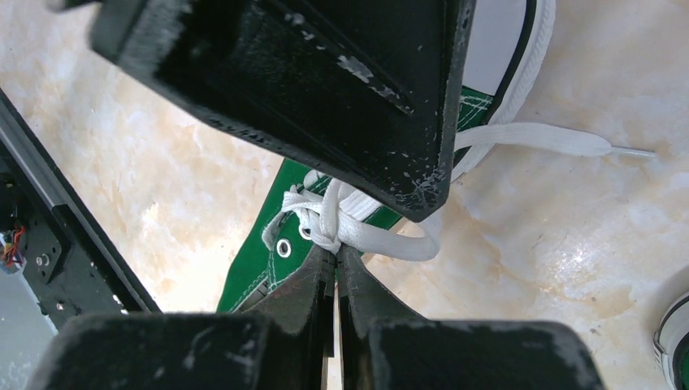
Query: Let me know the depth of the spot at (504, 192). Give it in millimetres. A rough figure will do. Reply in plain English.
Result: The camera is 185 millimetres from the spot at (504, 192).
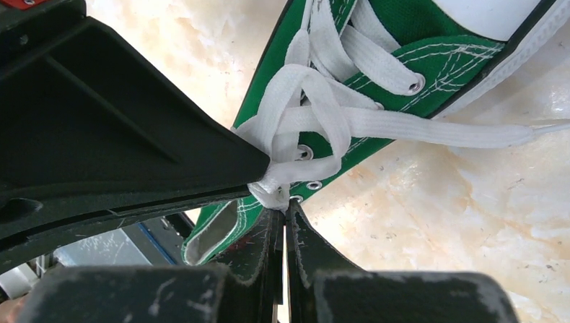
Query: Let me know the depth of the spot at (277, 155). Give it in millimetres. A rough figure will do. Reply in plain English.
Result: The camera is 127 millimetres from the spot at (277, 155).
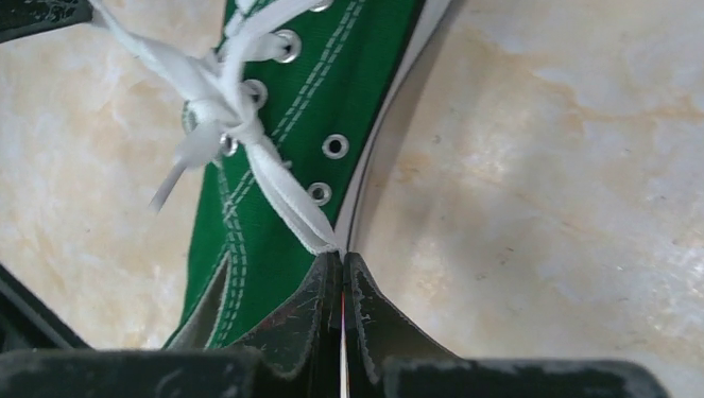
Query: Let me know the depth of the spot at (130, 72). Give it in millimetres. A rough figure will do. Reply in plain English.
Result: The camera is 248 millimetres from the spot at (130, 72).
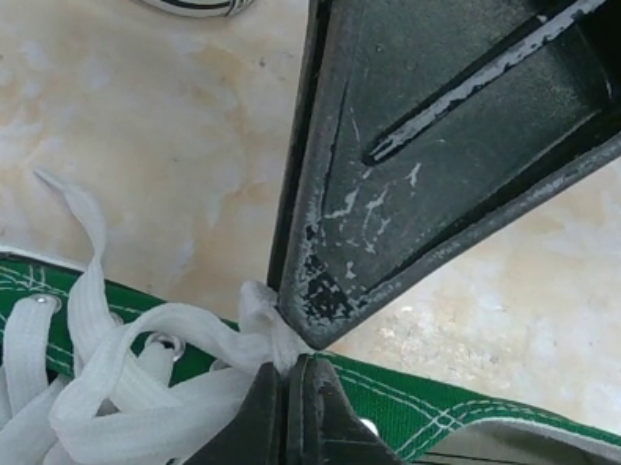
Query: Let me know the depth of the spot at (455, 71). Give it in millimetres. A rough figure will do. Reply in plain English.
Result: The camera is 122 millimetres from the spot at (455, 71).
